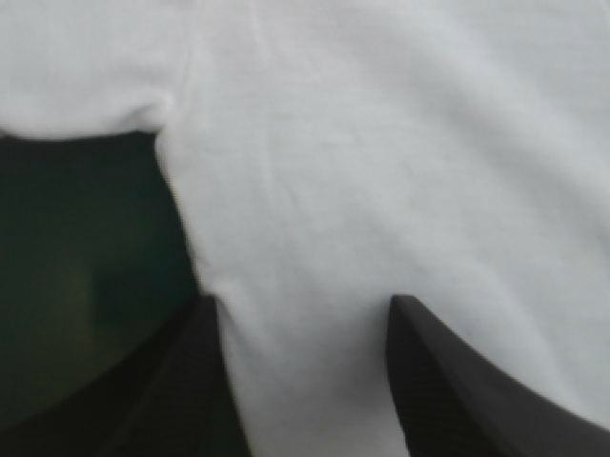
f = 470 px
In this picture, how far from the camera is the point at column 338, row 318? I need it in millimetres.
122

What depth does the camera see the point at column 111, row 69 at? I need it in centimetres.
11.3

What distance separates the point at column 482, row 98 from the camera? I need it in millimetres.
119

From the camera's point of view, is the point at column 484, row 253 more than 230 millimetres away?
No.

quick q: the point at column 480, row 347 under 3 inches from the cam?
No.

